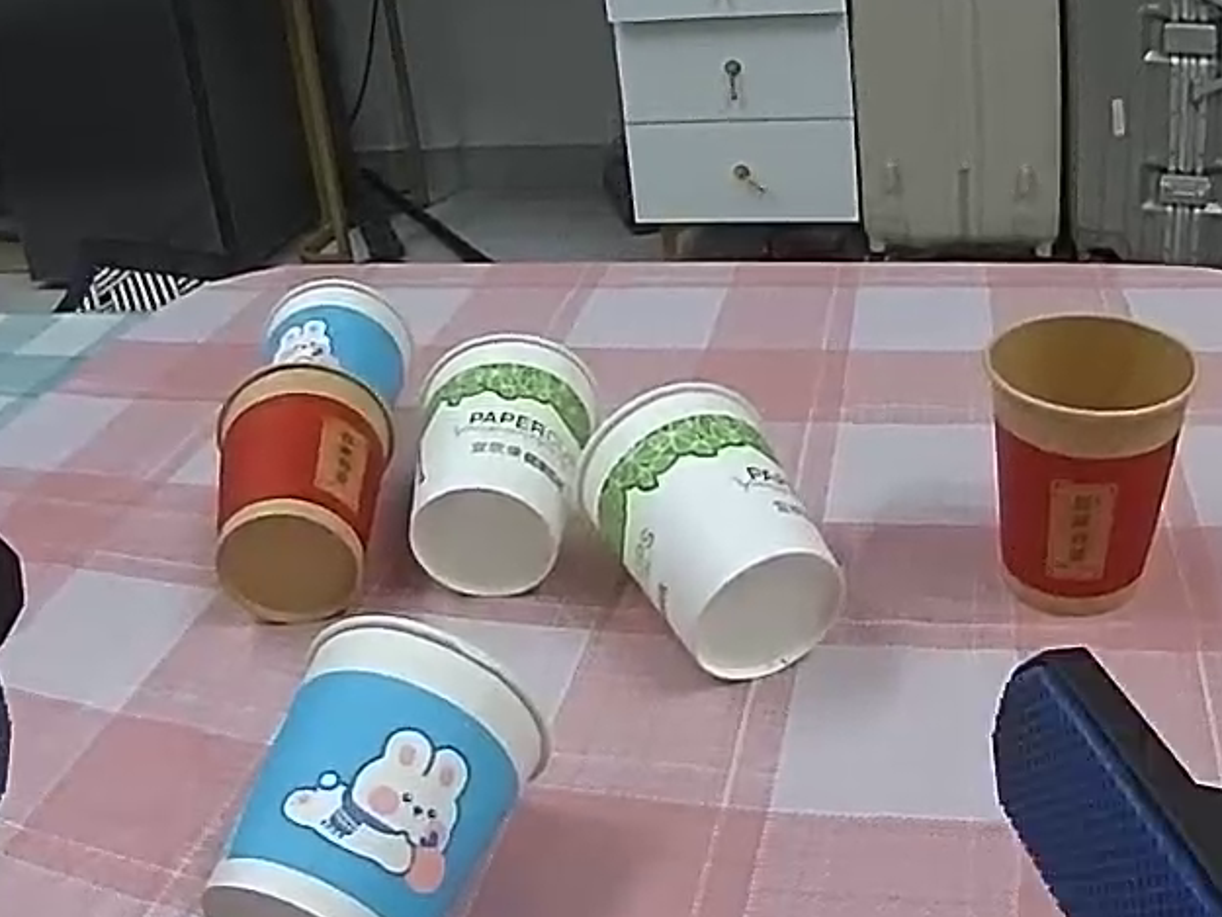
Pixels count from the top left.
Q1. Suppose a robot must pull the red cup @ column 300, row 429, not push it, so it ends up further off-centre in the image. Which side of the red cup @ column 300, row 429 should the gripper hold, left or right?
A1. left

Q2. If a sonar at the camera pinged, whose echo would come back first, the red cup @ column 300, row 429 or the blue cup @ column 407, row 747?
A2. the blue cup

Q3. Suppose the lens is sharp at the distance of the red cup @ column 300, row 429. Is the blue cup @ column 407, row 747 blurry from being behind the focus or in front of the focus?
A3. in front of the focus

